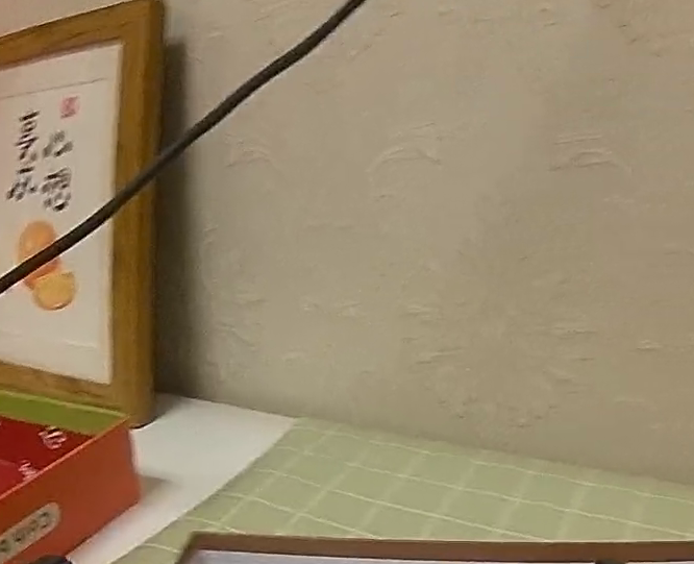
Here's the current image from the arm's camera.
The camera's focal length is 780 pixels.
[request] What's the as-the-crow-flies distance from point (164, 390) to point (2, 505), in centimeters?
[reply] 34.4
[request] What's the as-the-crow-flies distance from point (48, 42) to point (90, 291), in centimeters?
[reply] 23.3
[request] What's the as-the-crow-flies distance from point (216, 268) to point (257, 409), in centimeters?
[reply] 12.7
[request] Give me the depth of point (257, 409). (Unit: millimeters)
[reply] 663
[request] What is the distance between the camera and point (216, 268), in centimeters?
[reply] 65.4
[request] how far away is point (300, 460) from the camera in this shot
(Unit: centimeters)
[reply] 52.1
